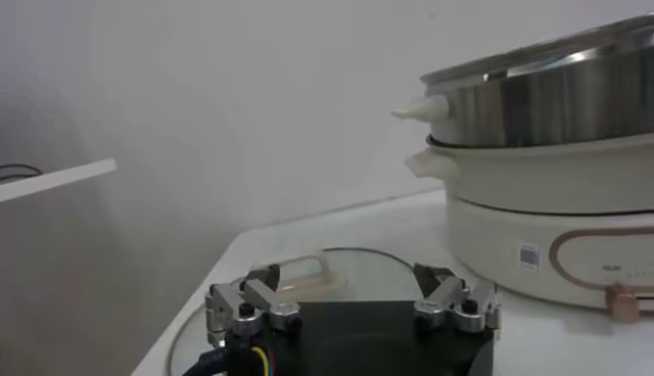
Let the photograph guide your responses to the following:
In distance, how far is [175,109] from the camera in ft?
2.145

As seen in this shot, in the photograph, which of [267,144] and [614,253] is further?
[267,144]

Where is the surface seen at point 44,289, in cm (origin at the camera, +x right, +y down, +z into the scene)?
(-64.8, 22.0, 76.5)

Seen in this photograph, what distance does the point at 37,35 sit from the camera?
24.35 inches

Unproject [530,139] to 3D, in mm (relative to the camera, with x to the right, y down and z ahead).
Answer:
(152, -40, 250)

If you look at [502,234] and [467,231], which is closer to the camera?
[502,234]

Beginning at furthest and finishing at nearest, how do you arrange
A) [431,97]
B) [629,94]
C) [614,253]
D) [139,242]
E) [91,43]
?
1. [139,242]
2. [91,43]
3. [431,97]
4. [614,253]
5. [629,94]

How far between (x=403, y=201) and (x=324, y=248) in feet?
0.707

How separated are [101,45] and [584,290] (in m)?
0.801

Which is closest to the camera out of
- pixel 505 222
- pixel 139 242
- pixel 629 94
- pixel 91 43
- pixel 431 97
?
pixel 629 94

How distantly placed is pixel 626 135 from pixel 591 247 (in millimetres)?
84

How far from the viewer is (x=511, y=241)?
0.291 m

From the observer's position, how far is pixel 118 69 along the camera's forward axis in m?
0.635

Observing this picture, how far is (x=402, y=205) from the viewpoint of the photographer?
0.641 m

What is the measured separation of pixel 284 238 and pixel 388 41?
1.337 ft

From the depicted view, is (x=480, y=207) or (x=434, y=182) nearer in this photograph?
(x=480, y=207)

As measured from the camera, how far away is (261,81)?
63.8 cm

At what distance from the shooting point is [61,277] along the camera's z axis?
756mm

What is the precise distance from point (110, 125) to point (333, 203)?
1.543ft

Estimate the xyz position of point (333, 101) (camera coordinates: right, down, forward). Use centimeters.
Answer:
(1.2, -17.6, 64.6)

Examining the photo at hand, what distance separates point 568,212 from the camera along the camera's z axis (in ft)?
0.831

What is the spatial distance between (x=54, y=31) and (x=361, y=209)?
2.175 ft

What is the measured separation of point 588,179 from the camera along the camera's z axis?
0.785 ft
